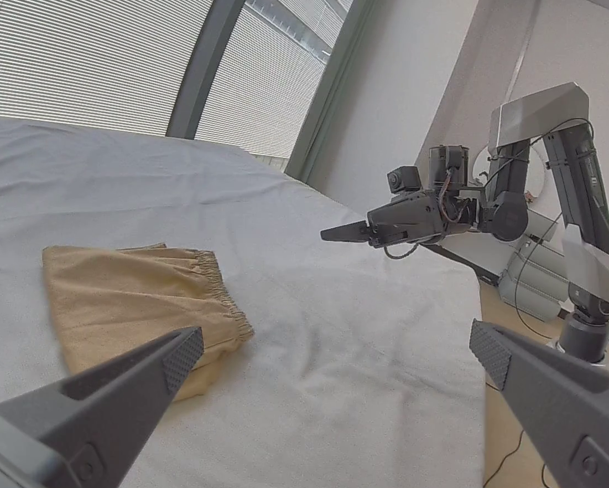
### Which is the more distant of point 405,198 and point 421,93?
point 421,93

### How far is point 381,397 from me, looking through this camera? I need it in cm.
approx. 39.0cm

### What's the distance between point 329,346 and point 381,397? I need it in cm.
approx. 11.2cm

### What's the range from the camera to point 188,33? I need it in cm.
approx. 114.4cm

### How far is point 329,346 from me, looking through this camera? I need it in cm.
approx. 45.8cm

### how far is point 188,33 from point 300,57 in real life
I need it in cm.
approx. 81.0cm

